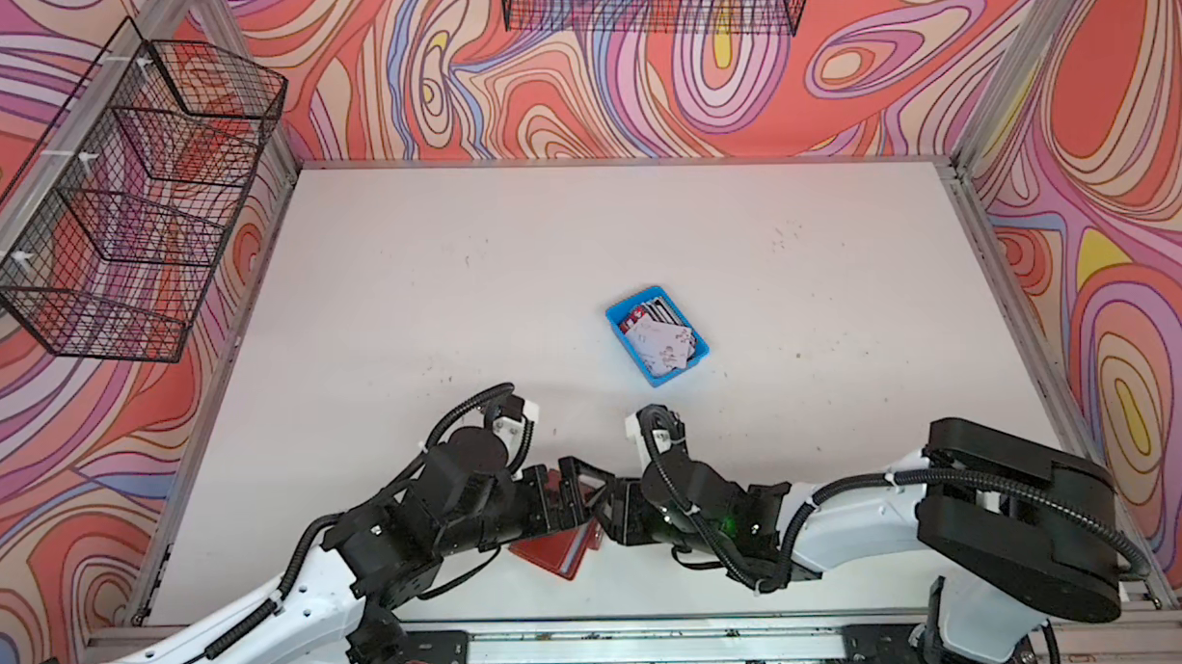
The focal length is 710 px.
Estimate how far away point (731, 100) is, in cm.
119.8
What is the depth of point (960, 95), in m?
1.20
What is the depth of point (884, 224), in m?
1.17
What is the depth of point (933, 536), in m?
0.47
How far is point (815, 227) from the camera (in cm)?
115.9
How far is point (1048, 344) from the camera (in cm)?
106.6
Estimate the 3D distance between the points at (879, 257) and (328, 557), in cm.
88.6
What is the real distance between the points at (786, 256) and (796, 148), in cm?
24.8
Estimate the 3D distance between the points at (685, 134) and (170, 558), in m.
0.96
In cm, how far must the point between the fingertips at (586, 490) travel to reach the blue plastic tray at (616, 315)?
28.2
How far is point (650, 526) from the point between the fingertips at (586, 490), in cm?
8.1
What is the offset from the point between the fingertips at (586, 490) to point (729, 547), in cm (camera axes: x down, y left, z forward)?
0.9, -13.6, -12.4
